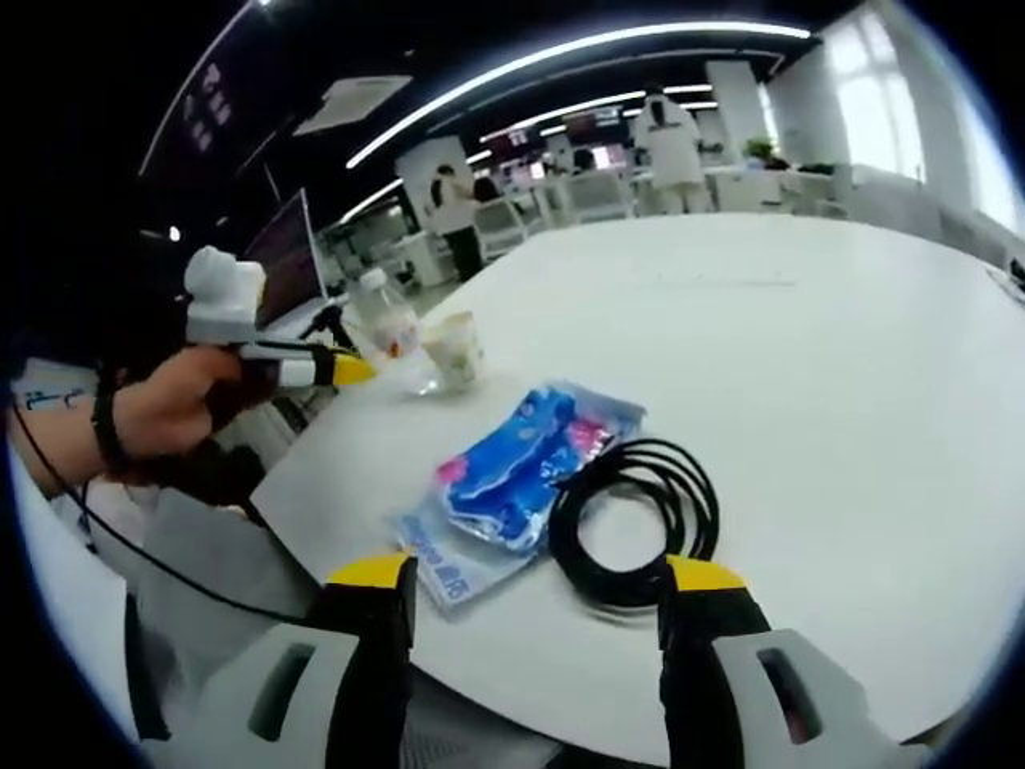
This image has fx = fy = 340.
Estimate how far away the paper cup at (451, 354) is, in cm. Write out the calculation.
Real size ≈ 5.6 cm
Edge pixels: (435, 363), (478, 341)
Size in the image = √((478 - 435)² + (363 - 341)²) = 48 px
Distance from the camera = focal length × real size / size in the image = 340 × 5.6 / 48 = 39.7 cm
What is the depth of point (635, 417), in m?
0.26
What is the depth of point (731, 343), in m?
0.33
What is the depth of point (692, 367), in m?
0.32
